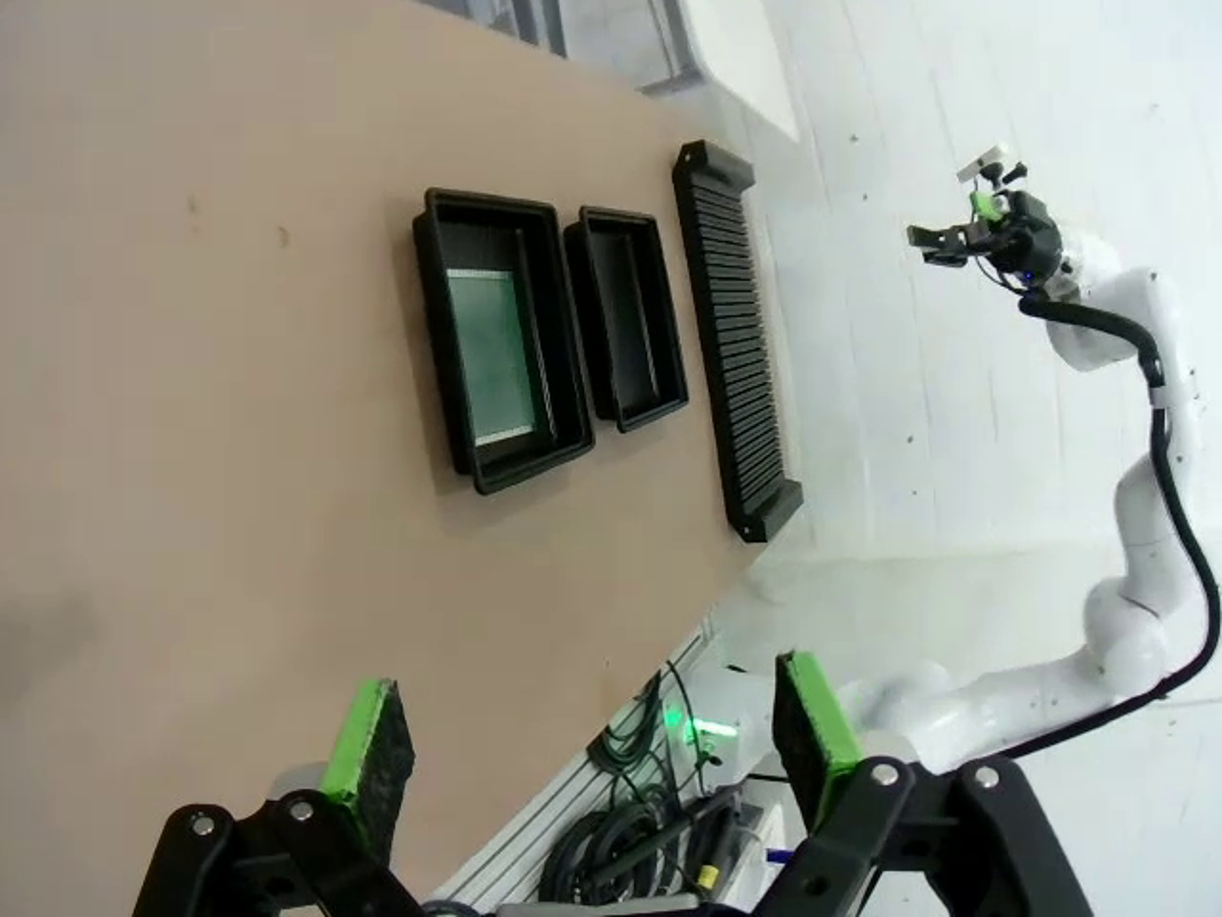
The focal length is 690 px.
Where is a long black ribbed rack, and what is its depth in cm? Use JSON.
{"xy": [711, 176], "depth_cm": 77.8}
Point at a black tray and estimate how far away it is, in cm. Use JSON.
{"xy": [642, 362], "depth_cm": 64.3}
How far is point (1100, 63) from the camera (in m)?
1.238
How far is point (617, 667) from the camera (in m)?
0.584
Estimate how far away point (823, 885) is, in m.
0.078
